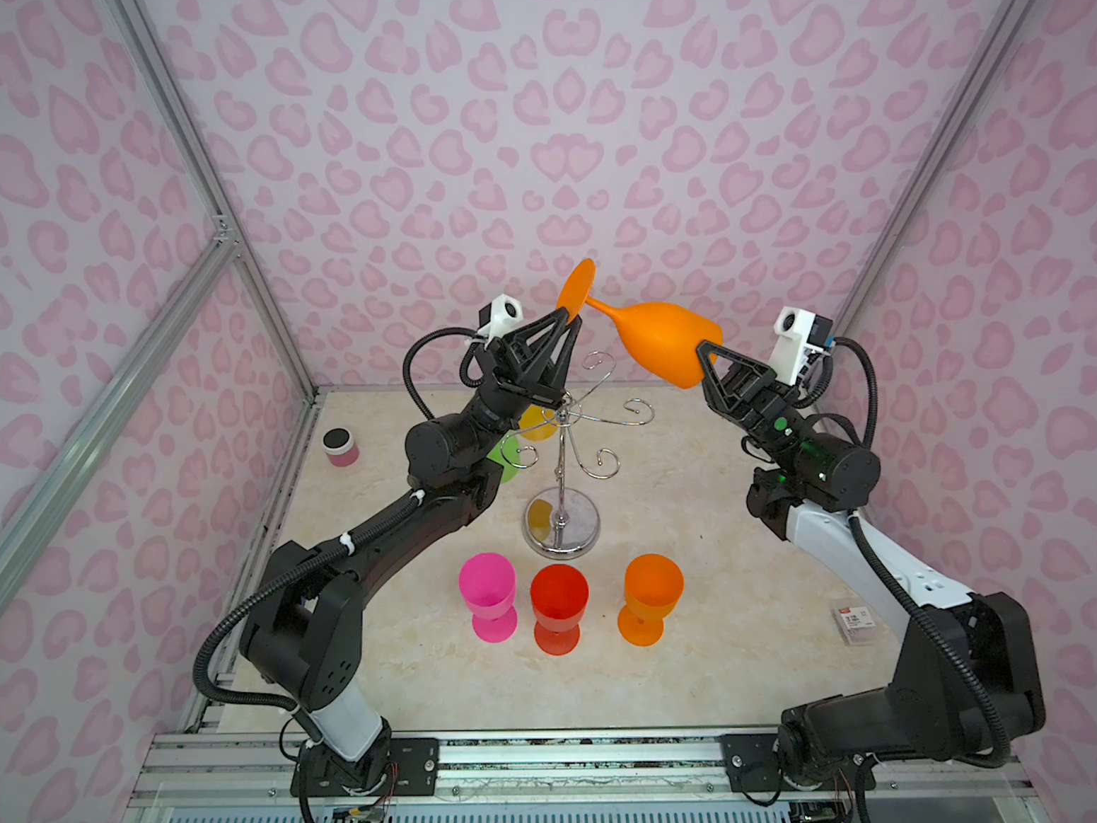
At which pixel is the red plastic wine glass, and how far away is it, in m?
(559, 596), 0.785 m
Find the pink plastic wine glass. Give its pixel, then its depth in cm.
(488, 583), 79.3 cm
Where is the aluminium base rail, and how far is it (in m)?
(685, 777), 0.741 m
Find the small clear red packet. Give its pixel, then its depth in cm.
(857, 624), 85.0 cm
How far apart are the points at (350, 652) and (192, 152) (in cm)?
81.6
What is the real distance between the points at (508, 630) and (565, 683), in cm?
12.2
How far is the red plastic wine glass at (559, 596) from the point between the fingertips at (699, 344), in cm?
42.7
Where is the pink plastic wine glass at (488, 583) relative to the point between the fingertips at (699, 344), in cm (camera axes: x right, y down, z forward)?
-24.5, 32.0, 23.0
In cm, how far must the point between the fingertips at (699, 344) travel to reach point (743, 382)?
6.4
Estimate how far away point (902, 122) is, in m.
0.84
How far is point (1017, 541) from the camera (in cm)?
76.3
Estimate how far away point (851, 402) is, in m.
1.14
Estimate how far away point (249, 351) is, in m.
1.04
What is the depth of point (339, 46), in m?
0.77
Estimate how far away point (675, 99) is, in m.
0.82
